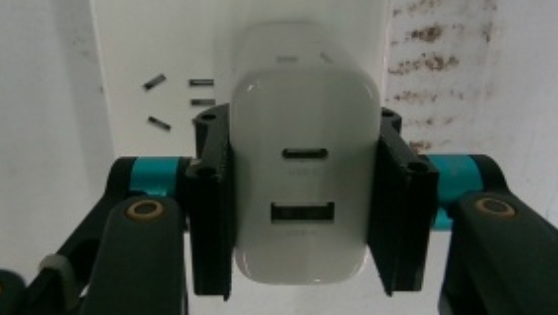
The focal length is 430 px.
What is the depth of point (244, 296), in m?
0.197
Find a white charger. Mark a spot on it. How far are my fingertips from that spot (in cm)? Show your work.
Where the fingertips would meet: pixel (282, 145), depth ≈ 11.2 cm
White charger: pixel (305, 96), depth ≈ 8.1 cm
Ahead = object depth - fingertip depth = 8.1 - 11.2 = -3.1 cm
Right of the fingertips ≈ 0.2 cm
Down from the fingertips ≈ -1.1 cm
Straight-line distance = √(ahead² + right² + down²) = √((-3.1)² + 0.2² + (-1.1)²) = 3.3 cm
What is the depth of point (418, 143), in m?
0.166
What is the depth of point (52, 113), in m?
0.166
